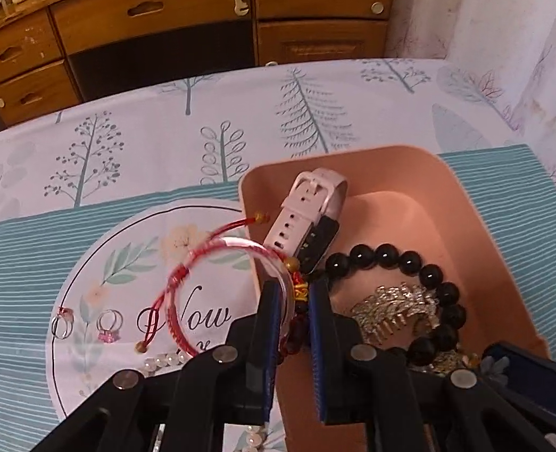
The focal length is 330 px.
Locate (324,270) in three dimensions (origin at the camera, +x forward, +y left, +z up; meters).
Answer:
(0.188, -0.027, -0.026)

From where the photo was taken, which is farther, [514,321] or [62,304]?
[62,304]

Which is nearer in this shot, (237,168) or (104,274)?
(104,274)

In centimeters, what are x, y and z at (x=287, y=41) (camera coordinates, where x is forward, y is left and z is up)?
(70.1, -1.7, 44.4)

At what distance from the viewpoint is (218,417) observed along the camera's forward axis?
0.214ft

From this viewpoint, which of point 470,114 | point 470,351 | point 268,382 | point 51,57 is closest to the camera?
point 268,382

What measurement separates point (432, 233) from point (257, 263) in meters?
0.128

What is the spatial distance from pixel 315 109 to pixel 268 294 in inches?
8.45

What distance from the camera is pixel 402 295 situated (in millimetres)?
172

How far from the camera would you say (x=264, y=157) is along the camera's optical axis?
25.0cm

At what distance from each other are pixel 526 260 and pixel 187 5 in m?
0.760

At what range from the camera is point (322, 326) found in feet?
0.306

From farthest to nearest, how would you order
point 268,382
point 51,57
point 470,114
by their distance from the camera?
1. point 51,57
2. point 470,114
3. point 268,382

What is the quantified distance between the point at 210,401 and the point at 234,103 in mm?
275

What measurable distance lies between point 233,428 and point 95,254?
0.148 meters

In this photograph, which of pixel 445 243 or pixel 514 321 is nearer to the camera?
pixel 514 321

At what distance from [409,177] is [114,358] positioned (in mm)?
224

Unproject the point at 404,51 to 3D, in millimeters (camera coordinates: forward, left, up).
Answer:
(648, -295, 405)

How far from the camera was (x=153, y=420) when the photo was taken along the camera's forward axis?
69 mm

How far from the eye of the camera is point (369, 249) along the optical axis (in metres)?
0.188

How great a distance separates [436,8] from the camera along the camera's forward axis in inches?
20.03

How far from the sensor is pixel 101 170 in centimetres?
25.0

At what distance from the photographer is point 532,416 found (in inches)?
1.86
